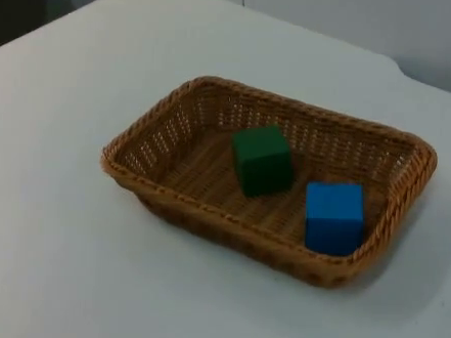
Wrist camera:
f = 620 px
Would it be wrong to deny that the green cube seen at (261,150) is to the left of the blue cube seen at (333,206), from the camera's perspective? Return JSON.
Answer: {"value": "yes"}
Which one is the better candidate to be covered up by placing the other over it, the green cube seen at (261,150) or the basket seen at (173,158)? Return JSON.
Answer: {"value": "the green cube"}
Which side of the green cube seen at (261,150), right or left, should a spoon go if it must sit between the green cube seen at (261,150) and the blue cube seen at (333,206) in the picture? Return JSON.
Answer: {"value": "right"}
